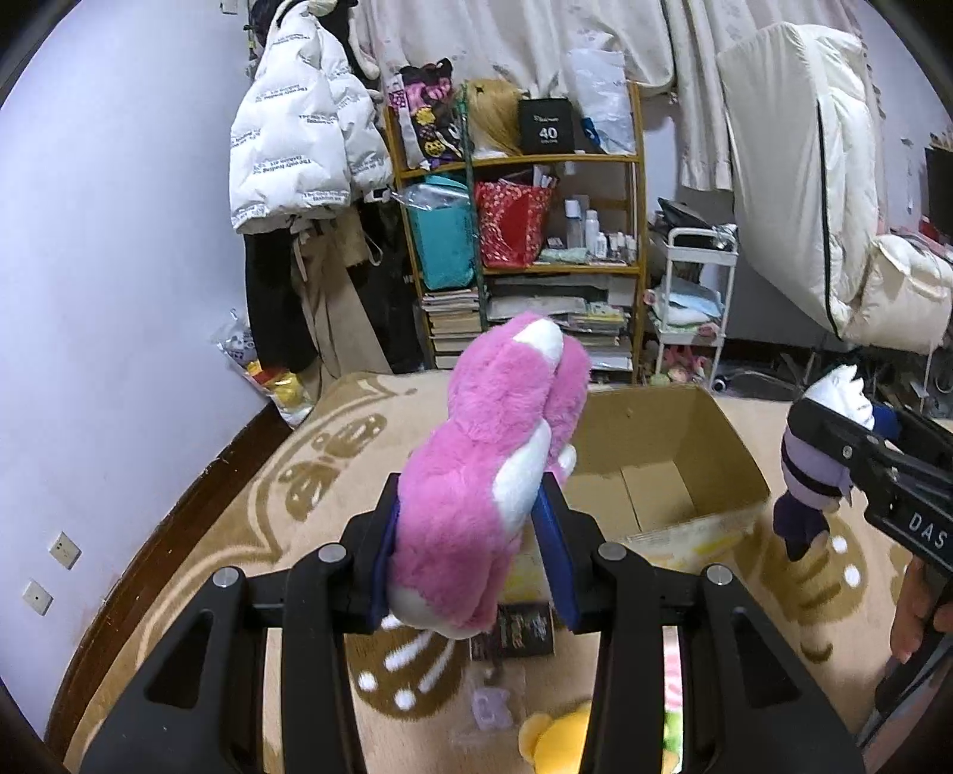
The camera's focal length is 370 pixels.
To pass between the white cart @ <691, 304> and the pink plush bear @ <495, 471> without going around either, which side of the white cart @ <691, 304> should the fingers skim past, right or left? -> left
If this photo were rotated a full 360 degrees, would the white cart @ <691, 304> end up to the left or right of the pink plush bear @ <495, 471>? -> right
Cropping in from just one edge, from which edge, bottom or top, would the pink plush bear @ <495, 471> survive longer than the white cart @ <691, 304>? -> top
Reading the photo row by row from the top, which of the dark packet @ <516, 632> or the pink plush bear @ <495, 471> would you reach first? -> the pink plush bear
